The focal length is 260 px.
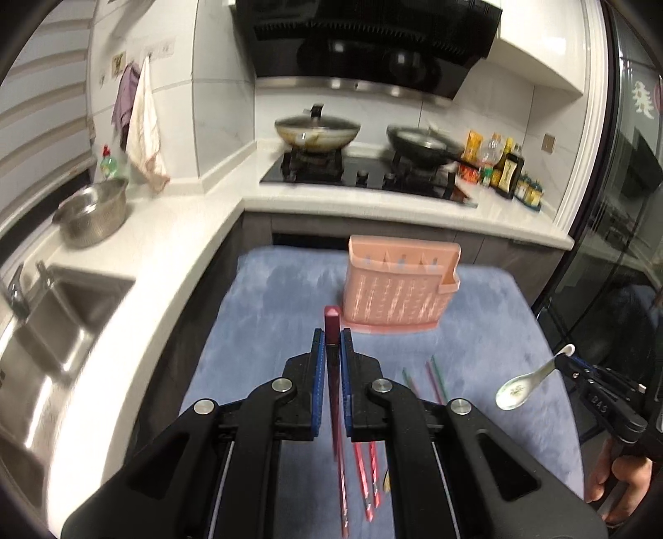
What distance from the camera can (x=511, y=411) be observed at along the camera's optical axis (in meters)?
0.306

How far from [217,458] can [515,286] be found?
28.86 inches

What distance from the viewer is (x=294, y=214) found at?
74.3 centimetres

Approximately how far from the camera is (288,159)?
2.818ft

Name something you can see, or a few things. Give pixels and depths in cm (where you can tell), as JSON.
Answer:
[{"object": "white counter", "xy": [166, 232], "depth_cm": 52.4}, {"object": "blue mat", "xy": [265, 315], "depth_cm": 44.5}, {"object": "steel bowl", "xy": [93, 216]}, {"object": "sink", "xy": [50, 328]}, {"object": "dark red chopstick", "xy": [332, 328]}, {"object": "pink perforated utensil holder", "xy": [398, 290], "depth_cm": 37.7}]

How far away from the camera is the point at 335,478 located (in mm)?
246

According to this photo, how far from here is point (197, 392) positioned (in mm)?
317

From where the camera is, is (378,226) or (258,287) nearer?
(258,287)

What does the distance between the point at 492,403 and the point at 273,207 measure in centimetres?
71.7

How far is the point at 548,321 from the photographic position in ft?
3.091

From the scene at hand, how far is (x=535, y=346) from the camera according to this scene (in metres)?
0.409

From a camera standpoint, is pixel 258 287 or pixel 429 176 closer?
pixel 258 287

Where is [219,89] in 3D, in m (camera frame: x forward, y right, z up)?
(0.634, -0.377, 0.601)

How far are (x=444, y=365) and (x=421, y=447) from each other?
40.1 cm

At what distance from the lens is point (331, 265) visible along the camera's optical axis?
0.567 meters

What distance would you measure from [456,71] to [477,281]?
88.5cm

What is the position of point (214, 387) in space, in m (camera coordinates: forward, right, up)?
(0.328, -0.178, -0.180)

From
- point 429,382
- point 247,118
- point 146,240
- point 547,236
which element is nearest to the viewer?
point 429,382
